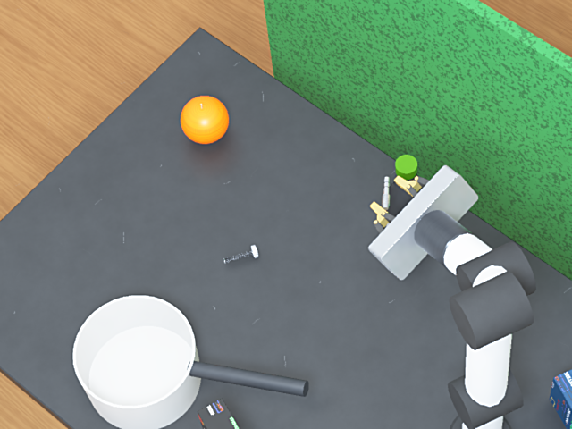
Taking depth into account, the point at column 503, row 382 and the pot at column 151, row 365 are 0.57 meters apart.
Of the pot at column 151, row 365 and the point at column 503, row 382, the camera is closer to the point at column 503, row 382.
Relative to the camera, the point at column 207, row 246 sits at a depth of 2.37 meters.
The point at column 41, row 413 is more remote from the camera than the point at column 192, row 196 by 0.74 meters.
